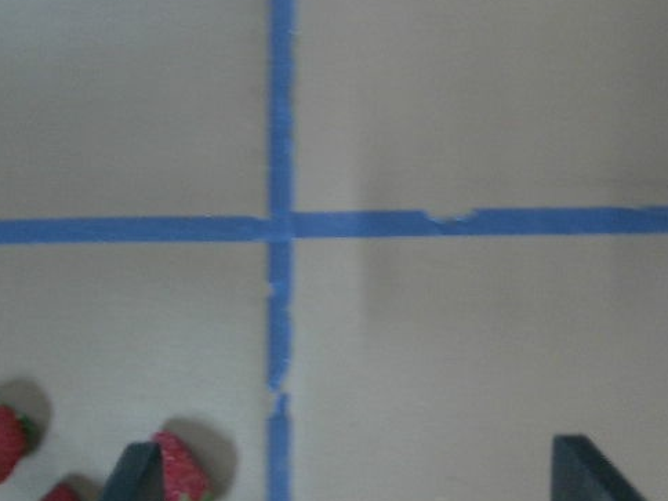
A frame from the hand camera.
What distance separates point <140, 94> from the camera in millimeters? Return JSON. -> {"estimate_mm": 265}
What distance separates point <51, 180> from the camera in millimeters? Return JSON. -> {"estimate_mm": 272}
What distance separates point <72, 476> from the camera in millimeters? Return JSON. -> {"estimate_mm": 286}
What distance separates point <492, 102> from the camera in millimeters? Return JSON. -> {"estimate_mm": 257}
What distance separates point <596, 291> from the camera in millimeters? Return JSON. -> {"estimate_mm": 262}
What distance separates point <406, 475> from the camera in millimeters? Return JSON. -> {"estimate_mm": 277}
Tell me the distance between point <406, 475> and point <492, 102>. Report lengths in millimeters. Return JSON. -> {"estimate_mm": 159}
